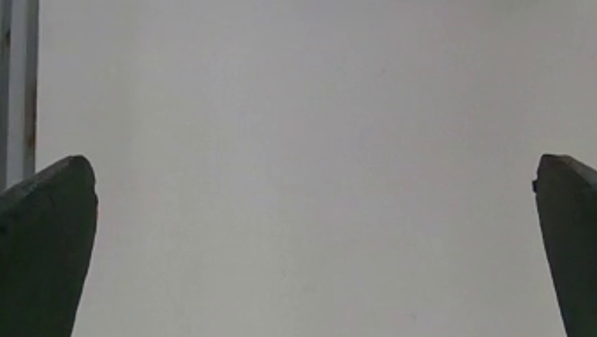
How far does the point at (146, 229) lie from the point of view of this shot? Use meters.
0.376 meters.
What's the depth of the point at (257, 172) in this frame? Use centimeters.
36.3 centimeters.
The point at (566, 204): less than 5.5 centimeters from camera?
No.
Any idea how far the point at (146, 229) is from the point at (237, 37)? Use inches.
4.1 inches.
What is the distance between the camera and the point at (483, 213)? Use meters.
0.332 meters.
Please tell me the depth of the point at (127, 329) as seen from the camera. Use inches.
14.8 inches.
